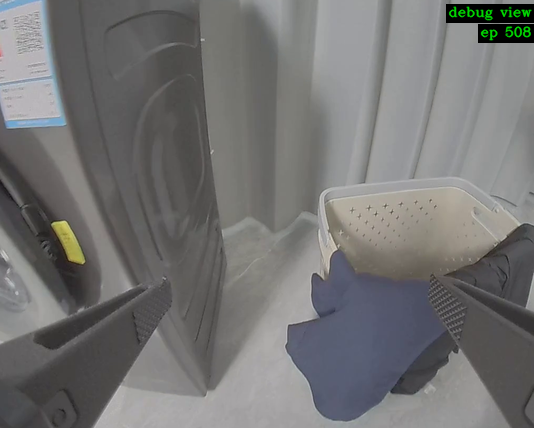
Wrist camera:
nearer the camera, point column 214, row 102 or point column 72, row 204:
point column 72, row 204
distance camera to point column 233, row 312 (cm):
72.9
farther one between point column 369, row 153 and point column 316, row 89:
point column 369, row 153
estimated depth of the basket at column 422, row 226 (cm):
62.9
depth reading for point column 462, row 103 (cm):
66.1
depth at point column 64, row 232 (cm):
24.2
